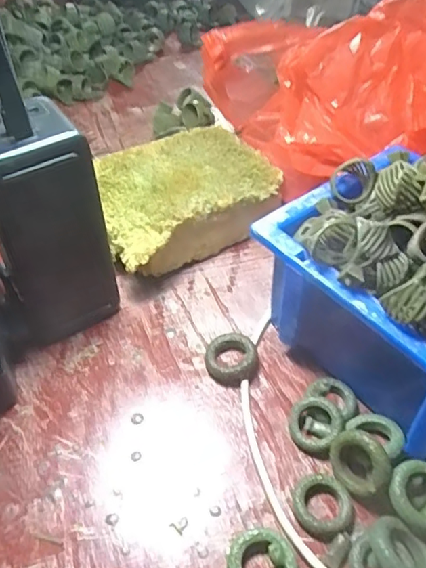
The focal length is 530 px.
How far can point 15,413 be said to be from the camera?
0.968 feet

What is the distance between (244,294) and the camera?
35.9 centimetres

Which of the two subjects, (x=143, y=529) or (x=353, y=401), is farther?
(x=353, y=401)

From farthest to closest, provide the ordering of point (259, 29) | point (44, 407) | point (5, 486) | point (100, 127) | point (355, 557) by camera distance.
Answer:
1. point (100, 127)
2. point (259, 29)
3. point (44, 407)
4. point (5, 486)
5. point (355, 557)

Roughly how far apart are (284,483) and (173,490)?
2.15 inches

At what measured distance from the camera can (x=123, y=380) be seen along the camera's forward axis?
12.25 inches

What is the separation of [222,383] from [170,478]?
0.061 m

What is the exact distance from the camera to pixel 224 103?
446mm

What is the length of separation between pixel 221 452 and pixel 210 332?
8.1 centimetres

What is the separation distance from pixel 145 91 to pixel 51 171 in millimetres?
355

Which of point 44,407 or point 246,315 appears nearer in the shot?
point 44,407

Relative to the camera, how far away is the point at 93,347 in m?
0.325

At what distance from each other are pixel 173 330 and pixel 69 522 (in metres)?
0.124

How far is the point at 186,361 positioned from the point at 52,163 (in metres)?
0.140

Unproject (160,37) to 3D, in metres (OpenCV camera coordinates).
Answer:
(-0.065, -0.307, 0.650)

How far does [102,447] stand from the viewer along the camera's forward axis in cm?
28.2

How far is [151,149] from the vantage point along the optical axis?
1.273 feet

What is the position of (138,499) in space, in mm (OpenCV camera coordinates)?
(-37, 106, 264)

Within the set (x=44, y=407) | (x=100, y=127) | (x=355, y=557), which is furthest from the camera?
(x=100, y=127)

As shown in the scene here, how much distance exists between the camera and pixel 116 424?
0.960 ft

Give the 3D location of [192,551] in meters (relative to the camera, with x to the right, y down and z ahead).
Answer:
(-0.009, 0.122, 0.248)

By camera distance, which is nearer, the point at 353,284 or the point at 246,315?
the point at 353,284

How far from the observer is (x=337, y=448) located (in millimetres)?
265
